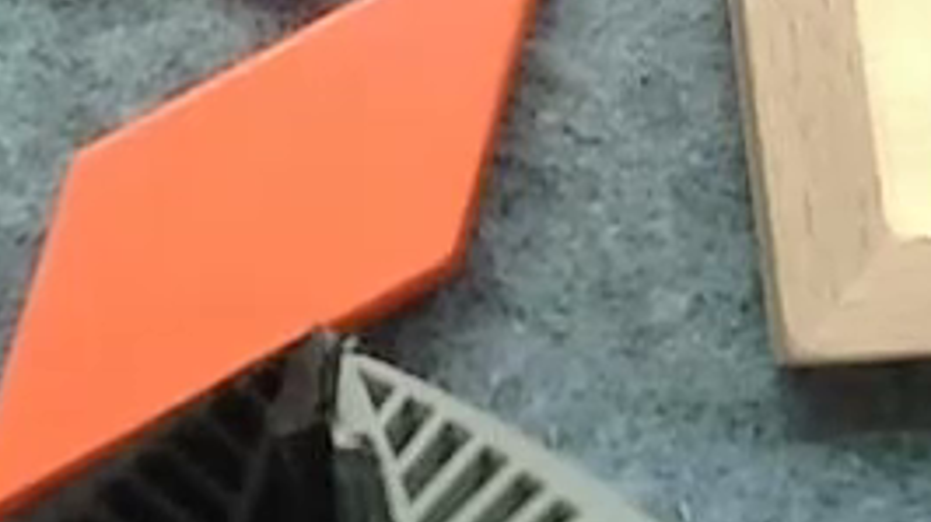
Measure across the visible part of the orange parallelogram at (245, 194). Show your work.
Actual size ≈ 2.5 cm
Edges: (190, 91), (320, 331)
Apparent size = √((320 − 190)² + (331 − 91)²) = 273 px
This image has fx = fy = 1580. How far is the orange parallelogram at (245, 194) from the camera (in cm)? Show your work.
Distance = focal length × actual size ÷ apparent size = 1580 × 2.5 ÷ 273 = 14.5 cm
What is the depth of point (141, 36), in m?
0.151
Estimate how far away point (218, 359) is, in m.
0.136
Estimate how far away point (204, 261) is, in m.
0.137
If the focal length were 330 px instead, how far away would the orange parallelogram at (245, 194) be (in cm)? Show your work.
Distance = focal length × actual size ÷ apparent size = 330 × 2.5 ÷ 273 = 3.0 cm
